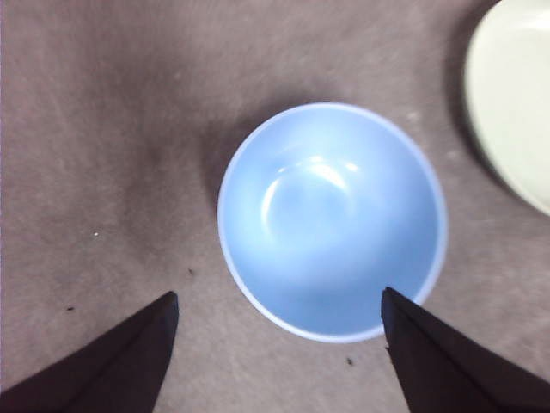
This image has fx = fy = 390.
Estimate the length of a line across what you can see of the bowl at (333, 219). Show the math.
Actual size ≈ 13.9 cm
Edge pixels: (240, 290), (422, 152)
Size in the image = √((422 - 240)² + (290 - 152)²) = 228 px
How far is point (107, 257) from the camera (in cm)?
24.7
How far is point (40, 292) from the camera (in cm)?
23.7
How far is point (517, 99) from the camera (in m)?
0.322
